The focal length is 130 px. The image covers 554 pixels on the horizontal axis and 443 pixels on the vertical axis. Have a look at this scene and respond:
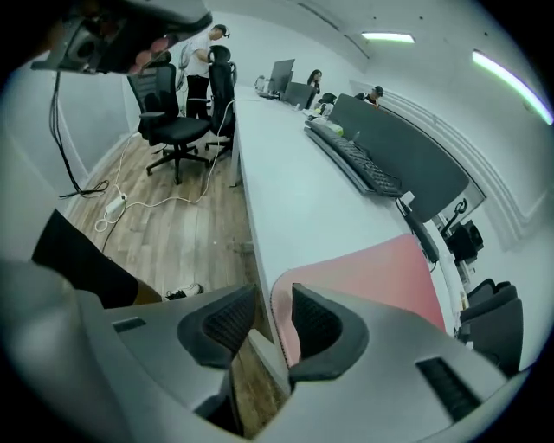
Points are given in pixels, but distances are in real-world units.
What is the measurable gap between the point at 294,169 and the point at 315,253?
170 millimetres

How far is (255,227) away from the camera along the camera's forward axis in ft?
0.47

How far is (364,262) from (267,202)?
16.2 centimetres

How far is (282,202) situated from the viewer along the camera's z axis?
0.18 meters

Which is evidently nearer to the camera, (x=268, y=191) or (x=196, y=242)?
(x=268, y=191)

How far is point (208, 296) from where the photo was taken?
0.230 ft

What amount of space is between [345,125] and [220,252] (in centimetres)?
111.9

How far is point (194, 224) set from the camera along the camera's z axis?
914 millimetres

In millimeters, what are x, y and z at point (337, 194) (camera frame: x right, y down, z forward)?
(122, -49, 240)

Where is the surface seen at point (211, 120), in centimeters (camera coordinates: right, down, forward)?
(-60.7, -94.5, 101.3)

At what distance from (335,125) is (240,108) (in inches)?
18.29

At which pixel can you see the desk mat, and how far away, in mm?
(381, 277), 153 mm

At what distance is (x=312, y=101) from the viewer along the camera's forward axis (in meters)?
0.88

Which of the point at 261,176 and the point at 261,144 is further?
the point at 261,144

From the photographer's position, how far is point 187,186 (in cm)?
109.6

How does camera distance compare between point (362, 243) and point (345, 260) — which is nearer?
point (345, 260)

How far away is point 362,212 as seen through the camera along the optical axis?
0.769 ft

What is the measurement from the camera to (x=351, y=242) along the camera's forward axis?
174 millimetres
